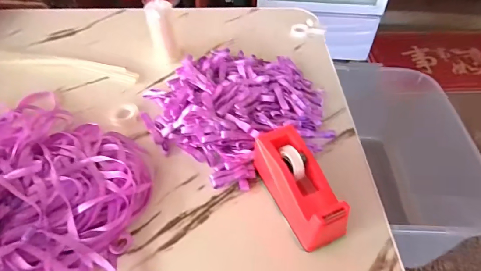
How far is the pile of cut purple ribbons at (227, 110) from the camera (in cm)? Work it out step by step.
Edge pixels: (164, 150), (303, 75)
Physical size ≈ 26.2 cm
Apparent size = √((303 − 164)² + (150 − 75)²) = 158 px
Focal length ≈ 330 px
Distance = focal length × physical size / apparent size = 330 × 26.2 / 158 = 54.7 cm
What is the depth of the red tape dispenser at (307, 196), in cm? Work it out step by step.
Edge pixels: (267, 132), (333, 241)
Physical size ≈ 16.4 cm
Apparent size = √((333 − 267)² + (241 − 132)²) = 127 px
Distance = focal length × physical size / apparent size = 330 × 16.4 / 127 = 42.6 cm
